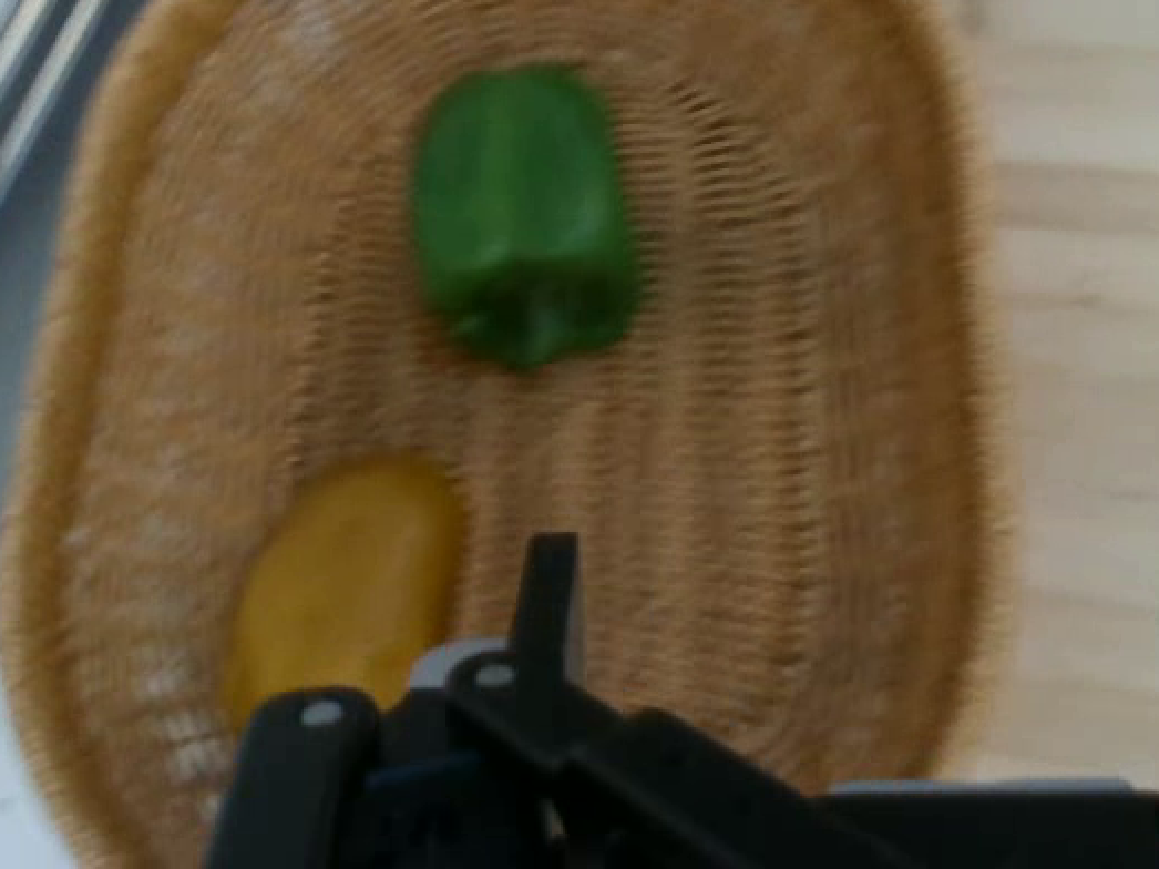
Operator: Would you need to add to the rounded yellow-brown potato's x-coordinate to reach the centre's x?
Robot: yes
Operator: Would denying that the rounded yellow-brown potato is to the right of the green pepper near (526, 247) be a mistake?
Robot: no
